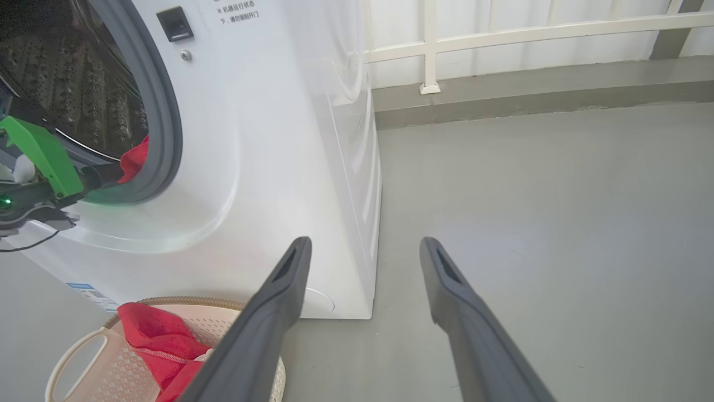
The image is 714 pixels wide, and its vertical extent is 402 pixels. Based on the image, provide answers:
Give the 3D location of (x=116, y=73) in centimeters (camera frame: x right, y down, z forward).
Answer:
(-43.8, -23.0, 48.5)

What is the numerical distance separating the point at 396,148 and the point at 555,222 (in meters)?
0.463

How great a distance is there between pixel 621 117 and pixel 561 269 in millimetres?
652

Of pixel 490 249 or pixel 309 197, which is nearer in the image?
pixel 309 197

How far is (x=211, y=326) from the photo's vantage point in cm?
38.0

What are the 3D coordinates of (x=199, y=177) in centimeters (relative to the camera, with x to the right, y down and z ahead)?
(-16.1, -2.2, 28.2)

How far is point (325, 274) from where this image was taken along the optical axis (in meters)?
0.342

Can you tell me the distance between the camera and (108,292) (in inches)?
17.92

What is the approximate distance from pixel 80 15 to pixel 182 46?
1.432 ft

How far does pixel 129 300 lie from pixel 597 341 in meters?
0.730

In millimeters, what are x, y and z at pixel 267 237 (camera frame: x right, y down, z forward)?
(-98, 42, 304)

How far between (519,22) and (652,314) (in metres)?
0.833

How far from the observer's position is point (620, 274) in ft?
1.379

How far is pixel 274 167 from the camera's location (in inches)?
9.48

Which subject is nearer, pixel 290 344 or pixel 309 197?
pixel 309 197

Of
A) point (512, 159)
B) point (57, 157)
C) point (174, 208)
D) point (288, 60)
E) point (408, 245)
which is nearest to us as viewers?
point (288, 60)

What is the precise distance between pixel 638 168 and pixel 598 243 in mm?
286

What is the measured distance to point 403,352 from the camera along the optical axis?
39.7 centimetres

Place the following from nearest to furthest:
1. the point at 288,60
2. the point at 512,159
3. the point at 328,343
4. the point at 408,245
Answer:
the point at 288,60
the point at 328,343
the point at 408,245
the point at 512,159

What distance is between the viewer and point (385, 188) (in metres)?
0.702

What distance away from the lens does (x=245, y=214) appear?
0.932ft

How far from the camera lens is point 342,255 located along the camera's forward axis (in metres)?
0.313

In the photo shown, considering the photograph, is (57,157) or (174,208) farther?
(174,208)
